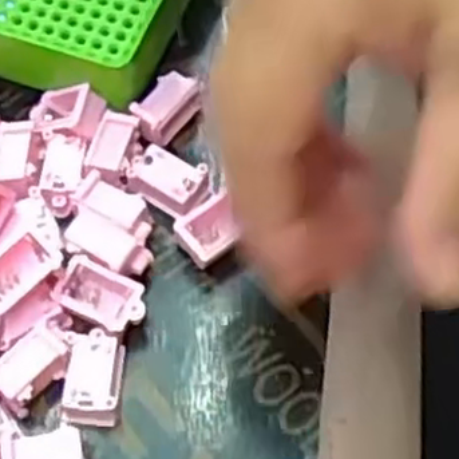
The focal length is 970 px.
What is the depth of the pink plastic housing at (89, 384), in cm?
31.0
